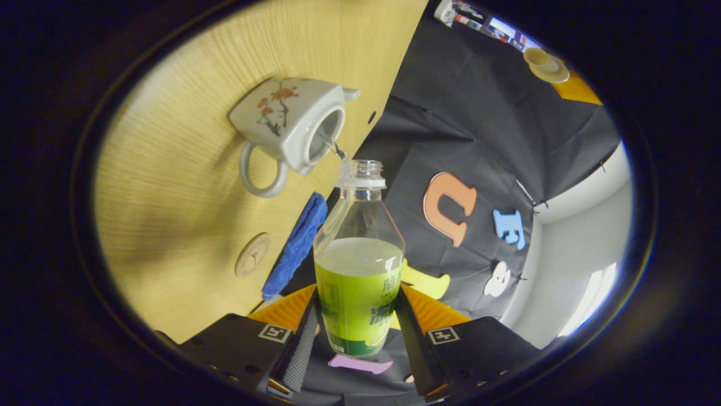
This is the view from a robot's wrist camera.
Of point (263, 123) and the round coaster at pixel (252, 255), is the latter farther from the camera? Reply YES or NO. YES
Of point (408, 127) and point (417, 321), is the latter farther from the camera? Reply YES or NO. NO
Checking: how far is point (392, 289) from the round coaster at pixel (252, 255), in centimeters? The distance separating point (392, 289) and the round coaster at pixel (252, 255) is roughly 26.3 cm.
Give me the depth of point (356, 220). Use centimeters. Measured from the camera, point (356, 220) is 10.3 cm away.
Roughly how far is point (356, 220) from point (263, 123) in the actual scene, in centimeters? The segment joining point (356, 220) and point (263, 123) has a length of 8.5 cm.
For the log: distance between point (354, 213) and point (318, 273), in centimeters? The 3D distance between point (354, 213) and point (318, 273) comes to 4.9 cm.
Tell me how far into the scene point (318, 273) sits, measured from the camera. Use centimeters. The camera sees point (318, 273) at a depth of 10.4 cm.
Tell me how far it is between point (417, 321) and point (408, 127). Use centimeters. The real-world distance between point (417, 321) and point (408, 127) is approximately 92.2 cm.
